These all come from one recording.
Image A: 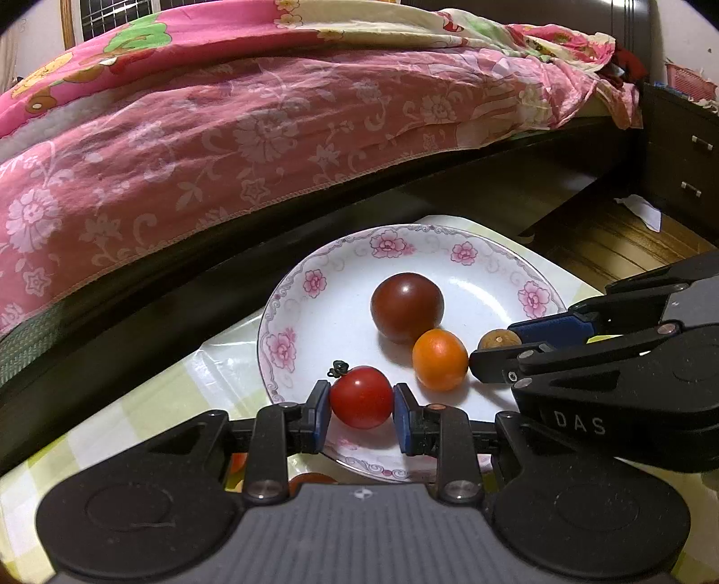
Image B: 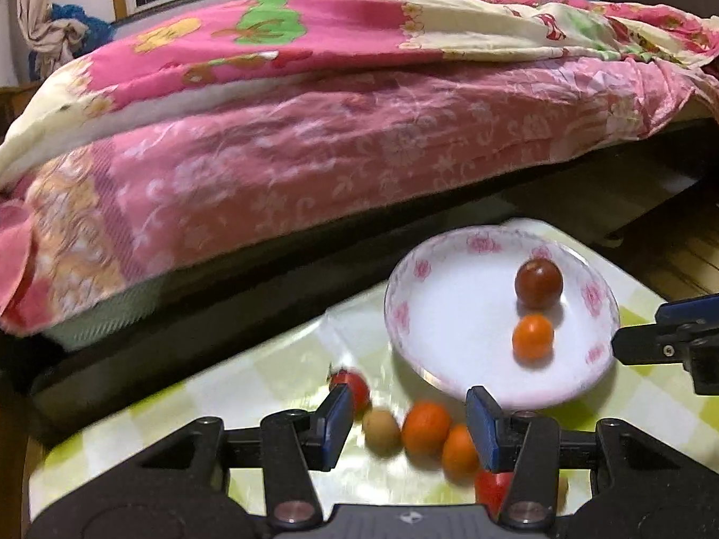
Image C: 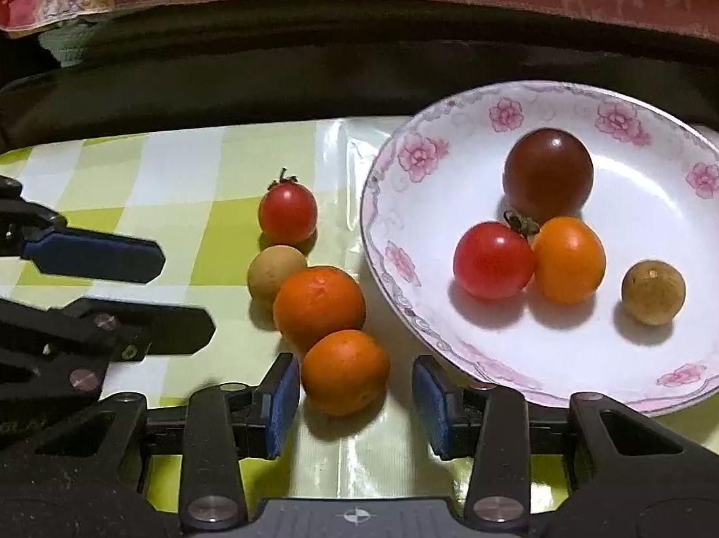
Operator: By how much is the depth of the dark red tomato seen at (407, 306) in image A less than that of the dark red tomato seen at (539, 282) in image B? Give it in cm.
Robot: 11.5 cm
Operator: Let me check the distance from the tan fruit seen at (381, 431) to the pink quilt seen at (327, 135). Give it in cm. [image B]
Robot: Roughly 21.8 cm
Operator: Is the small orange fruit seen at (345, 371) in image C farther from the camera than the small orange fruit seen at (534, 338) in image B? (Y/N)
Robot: N
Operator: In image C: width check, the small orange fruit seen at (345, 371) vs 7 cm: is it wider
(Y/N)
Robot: N
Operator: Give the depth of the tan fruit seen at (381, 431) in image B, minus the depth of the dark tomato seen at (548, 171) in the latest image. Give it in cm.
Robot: 4.9 cm
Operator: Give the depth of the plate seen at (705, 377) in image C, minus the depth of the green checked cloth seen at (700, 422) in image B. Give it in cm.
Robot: -10.7 cm
